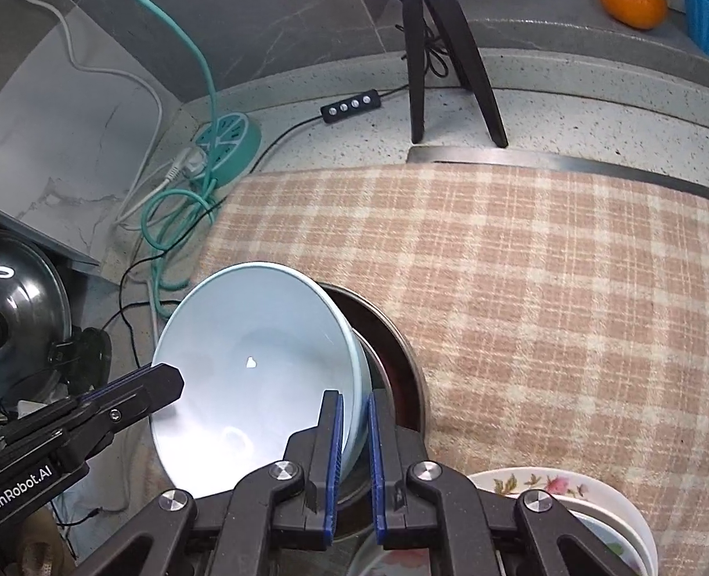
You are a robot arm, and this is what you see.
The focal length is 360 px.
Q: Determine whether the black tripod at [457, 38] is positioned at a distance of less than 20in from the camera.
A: Yes.
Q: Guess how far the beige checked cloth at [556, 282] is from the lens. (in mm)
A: Approximately 215mm.
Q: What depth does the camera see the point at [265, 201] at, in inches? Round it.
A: Approximately 14in.
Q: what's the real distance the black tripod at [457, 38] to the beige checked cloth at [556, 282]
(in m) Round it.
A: Approximately 0.20m.
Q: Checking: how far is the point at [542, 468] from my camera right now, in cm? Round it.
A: Approximately 16cm.
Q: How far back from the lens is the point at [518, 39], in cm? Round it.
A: Approximately 27cm.
